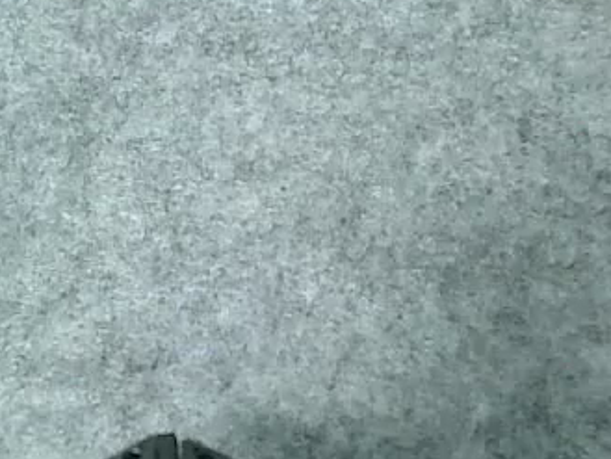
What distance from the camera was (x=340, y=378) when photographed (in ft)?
0.546

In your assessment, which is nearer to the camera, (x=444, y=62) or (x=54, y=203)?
(x=54, y=203)

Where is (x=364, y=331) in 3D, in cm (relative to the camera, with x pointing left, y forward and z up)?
(-1.2, 17.1, -2.1)

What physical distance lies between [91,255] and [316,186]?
5.1 centimetres

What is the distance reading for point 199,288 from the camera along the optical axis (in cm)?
17.3

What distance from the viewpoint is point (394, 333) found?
0.171 meters

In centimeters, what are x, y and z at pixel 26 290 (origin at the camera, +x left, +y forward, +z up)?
(5.8, 17.0, -1.2)

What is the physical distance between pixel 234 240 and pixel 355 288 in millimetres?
27

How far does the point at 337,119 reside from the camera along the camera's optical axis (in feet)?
0.633

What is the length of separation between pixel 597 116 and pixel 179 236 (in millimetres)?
97

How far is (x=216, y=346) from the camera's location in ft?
0.549

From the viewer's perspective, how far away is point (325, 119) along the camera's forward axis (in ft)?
0.632

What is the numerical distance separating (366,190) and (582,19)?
0.069 m

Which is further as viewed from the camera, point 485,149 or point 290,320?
point 485,149

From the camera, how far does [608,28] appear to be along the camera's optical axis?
0.686 ft

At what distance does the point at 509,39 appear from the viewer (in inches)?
8.11

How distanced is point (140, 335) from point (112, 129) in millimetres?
49

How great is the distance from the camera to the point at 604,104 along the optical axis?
19.9cm

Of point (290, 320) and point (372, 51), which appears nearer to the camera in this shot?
point (290, 320)

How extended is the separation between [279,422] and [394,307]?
1.34 inches

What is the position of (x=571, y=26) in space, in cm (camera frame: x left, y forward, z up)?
(-6.1, 20.9, 4.7)
